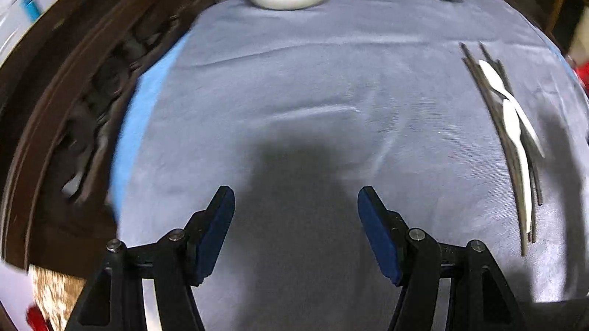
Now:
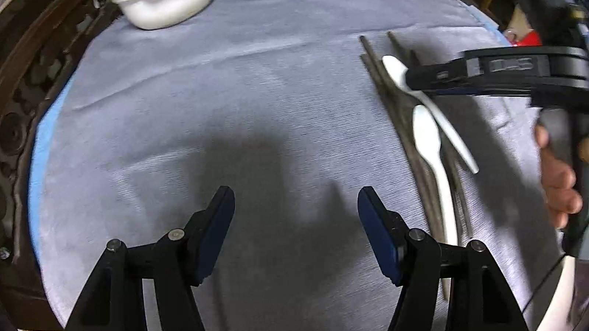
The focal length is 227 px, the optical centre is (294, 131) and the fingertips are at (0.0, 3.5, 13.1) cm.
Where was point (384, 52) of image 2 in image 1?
[479, 59]
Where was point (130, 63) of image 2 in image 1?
[258, 34]
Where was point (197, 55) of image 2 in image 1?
[331, 36]
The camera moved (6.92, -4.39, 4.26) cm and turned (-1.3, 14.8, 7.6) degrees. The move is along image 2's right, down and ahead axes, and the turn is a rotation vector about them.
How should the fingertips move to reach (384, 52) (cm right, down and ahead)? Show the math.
In image 1: (479, 59)
Lens distortion: too large to triangulate
Depth by eye ~ 23.0 cm
Right of the camera ~ 10.2 cm
Down from the camera ~ -8.9 cm
Offset = (right, down, depth) - fingertips = (10.2, -8.9, 23.0) - (0.0, 3.5, 13.1) = (10.2, -12.4, 9.9) cm
Between the fingers? no
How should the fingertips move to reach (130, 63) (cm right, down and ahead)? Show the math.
In image 1: (258, 34)
Lens distortion: too large to triangulate
Depth by eye ~ 22.8 cm
Right of the camera ~ -21.3 cm
Down from the camera ~ -8.9 cm
Offset = (right, down, depth) - fingertips = (-21.3, -8.9, 22.8) - (0.0, 3.5, 13.1) = (-21.3, -12.4, 9.7) cm
Between the fingers? no
